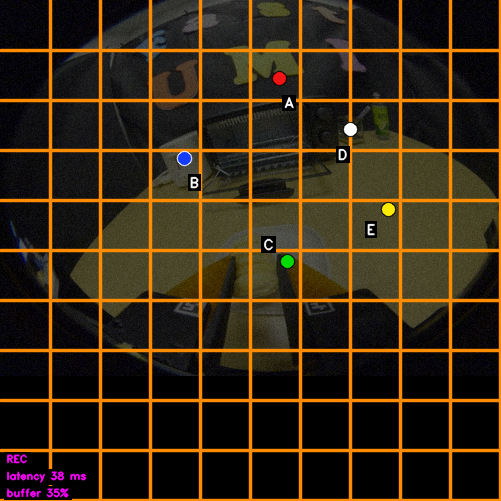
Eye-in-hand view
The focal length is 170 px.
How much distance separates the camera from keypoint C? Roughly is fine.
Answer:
I'd say 13cm.
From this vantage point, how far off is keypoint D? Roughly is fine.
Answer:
Maybe 47cm.
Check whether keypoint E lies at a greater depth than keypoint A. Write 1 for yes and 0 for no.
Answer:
0
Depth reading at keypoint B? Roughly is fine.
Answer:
It's 46cm away.
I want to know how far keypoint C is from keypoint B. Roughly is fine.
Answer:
Best guess: 43cm.
